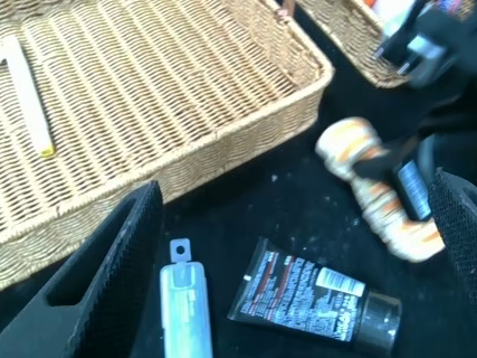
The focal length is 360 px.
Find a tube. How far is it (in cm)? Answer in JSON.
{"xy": [297, 297], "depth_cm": 28.8}
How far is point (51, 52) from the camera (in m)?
0.395
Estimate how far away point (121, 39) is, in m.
0.412
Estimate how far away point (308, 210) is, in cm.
35.0
